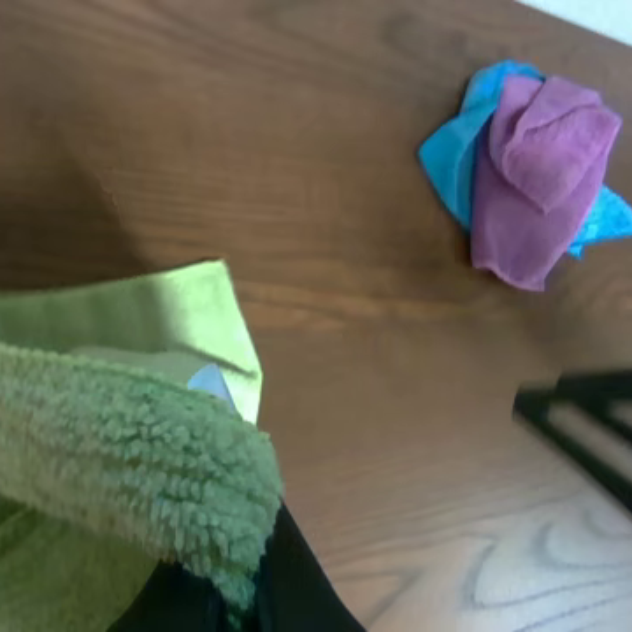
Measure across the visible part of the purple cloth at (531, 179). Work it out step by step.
Real size ≈ 11.7 cm
Endpoints: (475, 158), (592, 203)
Size in the image = √((592 - 475)² + (203 - 158)²) = 125 px
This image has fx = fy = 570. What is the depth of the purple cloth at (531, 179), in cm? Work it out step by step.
Depth = focal length · real size / size in the image = 570 · 11.7 / 125 = 53.4 cm
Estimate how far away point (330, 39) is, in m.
0.47
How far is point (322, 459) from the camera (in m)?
0.39
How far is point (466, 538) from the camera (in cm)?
44.1
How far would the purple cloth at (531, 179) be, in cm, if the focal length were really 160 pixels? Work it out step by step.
Depth = focal length · real size / size in the image = 160 · 11.7 / 125 = 15.0 cm
